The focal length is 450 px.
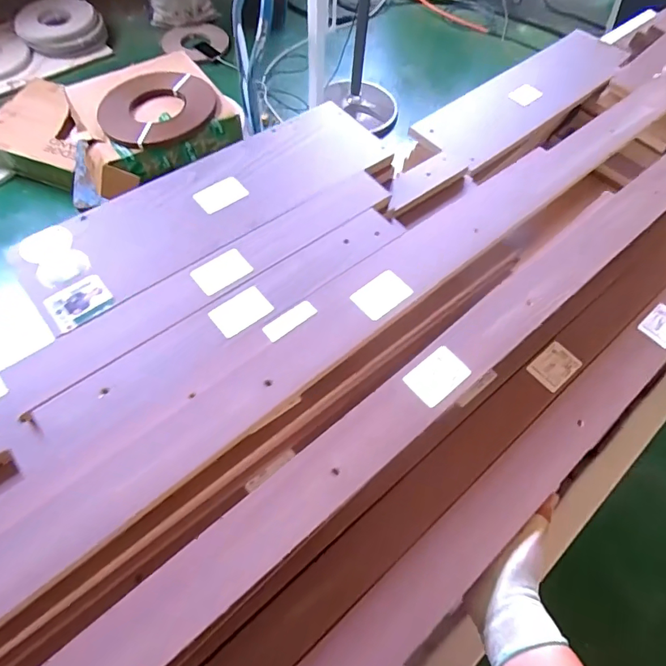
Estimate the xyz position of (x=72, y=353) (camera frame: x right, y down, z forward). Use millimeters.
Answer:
(-275, 21, 475)

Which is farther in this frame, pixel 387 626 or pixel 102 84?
pixel 102 84

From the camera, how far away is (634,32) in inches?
49.19

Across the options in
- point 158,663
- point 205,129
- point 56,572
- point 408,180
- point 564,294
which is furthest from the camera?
point 205,129

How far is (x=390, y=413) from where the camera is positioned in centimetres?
43.6

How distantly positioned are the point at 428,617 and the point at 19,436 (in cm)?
43.4

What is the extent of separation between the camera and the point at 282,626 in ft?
1.293

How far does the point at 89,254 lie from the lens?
54.6 cm

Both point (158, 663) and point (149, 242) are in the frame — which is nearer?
point (158, 663)

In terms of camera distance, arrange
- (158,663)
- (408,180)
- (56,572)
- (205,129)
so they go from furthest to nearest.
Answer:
1. (205,129)
2. (408,180)
3. (56,572)
4. (158,663)

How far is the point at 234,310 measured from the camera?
508 millimetres

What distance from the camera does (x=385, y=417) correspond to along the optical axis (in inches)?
17.07

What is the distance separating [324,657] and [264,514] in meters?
0.134

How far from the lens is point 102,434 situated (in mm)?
428

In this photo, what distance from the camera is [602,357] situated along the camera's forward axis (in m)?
0.554

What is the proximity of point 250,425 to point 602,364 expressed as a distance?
42.8cm

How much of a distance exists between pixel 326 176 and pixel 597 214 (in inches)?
14.44

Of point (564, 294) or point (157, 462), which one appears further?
point (564, 294)

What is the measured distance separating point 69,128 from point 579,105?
163.9cm

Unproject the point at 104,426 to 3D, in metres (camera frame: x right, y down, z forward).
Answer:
(-0.220, 0.090, 0.433)

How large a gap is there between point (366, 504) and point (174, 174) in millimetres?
494

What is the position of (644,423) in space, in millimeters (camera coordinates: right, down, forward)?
(510, 148, 734)

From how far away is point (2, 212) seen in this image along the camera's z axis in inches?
71.88
